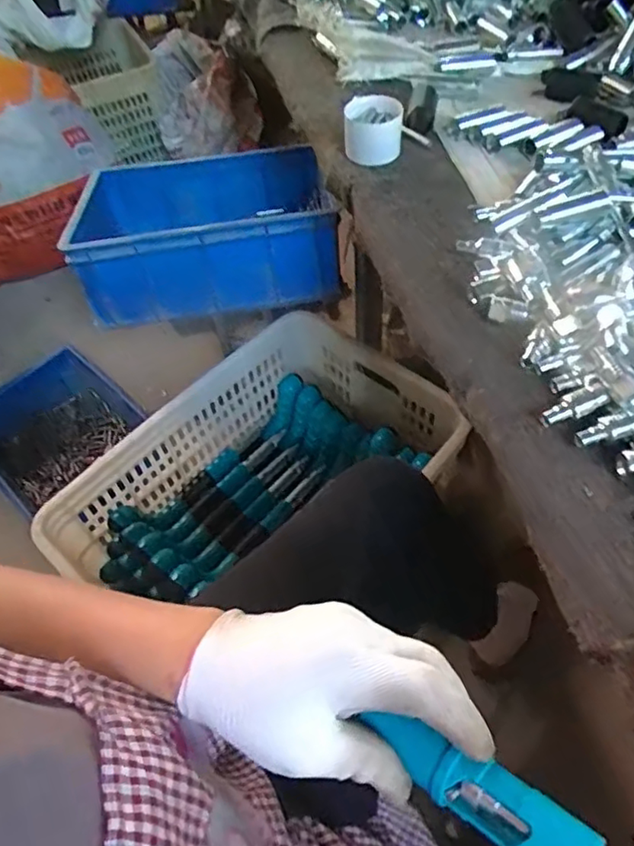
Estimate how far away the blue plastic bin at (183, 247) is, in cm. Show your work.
Endpoints: (58, 249), (337, 216)
Real size: about 44.9 cm
Size in pixels = sqrt((337 - 58)^2 + (249 - 216)^2) = 281 px
Focal length: about 590 px
Depth = focal length * real size / size in pixels = 590 * 44.9 / 281 = 94.3 cm
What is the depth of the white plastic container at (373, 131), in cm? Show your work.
Endpoints: (373, 94), (373, 167)
Real size: about 8.5 cm
Size in pixels = 167 - 94 = 73 px
Depth = focal length * real size / size in pixels = 590 * 8.5 / 73 = 68.7 cm
